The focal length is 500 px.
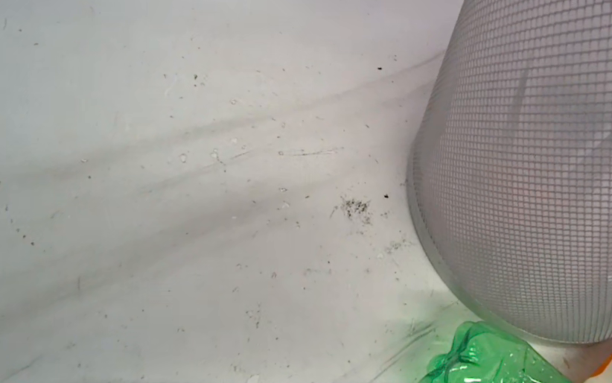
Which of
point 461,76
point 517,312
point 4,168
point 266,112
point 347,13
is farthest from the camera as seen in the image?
point 347,13

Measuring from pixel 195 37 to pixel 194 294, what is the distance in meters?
0.182

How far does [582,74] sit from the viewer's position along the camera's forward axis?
6.71 inches

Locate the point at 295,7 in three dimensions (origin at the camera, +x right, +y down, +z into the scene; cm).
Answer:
(-0.4, -13.7, 42.4)

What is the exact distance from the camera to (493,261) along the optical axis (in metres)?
0.276

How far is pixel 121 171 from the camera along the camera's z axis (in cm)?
34.4

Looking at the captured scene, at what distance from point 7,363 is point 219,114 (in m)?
0.177

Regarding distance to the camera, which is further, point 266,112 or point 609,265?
point 266,112

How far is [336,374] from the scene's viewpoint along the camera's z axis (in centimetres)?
29.6

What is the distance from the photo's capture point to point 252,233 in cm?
33.2

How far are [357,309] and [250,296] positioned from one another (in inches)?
2.55

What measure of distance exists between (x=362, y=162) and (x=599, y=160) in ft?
0.645

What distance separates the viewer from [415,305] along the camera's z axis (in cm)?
31.9

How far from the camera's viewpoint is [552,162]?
202 millimetres

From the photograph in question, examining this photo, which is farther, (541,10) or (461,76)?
(461,76)

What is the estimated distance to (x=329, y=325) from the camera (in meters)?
0.309

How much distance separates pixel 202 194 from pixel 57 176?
0.262ft

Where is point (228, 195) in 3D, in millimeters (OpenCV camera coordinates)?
(-45, 3, 343)

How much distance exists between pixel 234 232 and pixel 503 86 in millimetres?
188

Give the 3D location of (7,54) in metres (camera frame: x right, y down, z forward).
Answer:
(-0.181, -0.080, 0.375)

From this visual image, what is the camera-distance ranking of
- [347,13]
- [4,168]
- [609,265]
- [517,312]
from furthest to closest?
[347,13], [4,168], [517,312], [609,265]

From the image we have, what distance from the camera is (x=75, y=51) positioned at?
381mm

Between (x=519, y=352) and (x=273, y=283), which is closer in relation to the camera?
(x=519, y=352)
